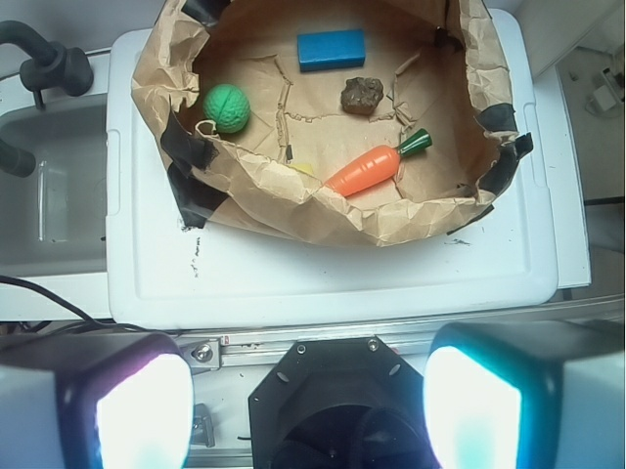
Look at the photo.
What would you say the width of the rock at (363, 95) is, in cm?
3.7 cm.
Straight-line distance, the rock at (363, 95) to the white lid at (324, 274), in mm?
166 mm.
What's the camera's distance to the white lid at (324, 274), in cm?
29.6 cm.
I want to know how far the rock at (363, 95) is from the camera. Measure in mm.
287 mm.
